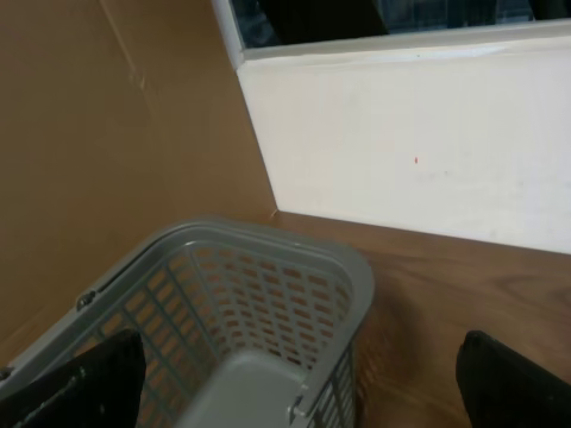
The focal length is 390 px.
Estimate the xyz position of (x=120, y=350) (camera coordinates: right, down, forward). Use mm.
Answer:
(-39, 32, 91)

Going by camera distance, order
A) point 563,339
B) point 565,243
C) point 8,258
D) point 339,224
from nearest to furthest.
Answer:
point 8,258 < point 563,339 < point 565,243 < point 339,224

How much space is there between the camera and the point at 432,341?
592 mm

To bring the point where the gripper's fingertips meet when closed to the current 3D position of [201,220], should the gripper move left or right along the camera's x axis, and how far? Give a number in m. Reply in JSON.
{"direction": "left", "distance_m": 0.109}

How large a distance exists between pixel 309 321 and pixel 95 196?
0.350 m

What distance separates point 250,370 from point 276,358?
4.7 centimetres

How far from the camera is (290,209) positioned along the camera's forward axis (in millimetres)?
952

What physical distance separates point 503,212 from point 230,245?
0.497 metres

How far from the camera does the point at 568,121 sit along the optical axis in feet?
1.773

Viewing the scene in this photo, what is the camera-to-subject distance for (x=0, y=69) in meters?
0.443

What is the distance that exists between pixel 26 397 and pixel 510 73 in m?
0.646

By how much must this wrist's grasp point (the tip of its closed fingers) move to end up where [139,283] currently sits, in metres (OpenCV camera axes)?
(-0.178, 0.051, 0.378)

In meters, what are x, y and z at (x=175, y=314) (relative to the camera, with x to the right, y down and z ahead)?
(-0.147, 0.135, 0.522)

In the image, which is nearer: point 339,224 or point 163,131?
point 163,131

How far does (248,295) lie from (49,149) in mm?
317

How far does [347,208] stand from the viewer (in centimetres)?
85.5

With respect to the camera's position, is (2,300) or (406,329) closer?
(2,300)

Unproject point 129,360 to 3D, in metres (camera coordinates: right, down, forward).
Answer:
(-0.038, 0.036, 0.096)

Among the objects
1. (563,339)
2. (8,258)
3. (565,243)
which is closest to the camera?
(8,258)

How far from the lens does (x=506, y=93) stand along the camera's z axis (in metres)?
0.560

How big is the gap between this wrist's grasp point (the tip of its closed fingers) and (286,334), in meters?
0.458

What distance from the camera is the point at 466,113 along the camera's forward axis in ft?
1.987

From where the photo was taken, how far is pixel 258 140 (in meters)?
0.868

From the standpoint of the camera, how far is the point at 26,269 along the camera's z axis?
49.6cm

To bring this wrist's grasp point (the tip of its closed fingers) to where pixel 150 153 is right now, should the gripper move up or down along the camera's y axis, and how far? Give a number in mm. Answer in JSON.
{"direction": "up", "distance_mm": 131}

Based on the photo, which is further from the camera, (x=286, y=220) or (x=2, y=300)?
(x=286, y=220)

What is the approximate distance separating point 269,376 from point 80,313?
0.286 metres
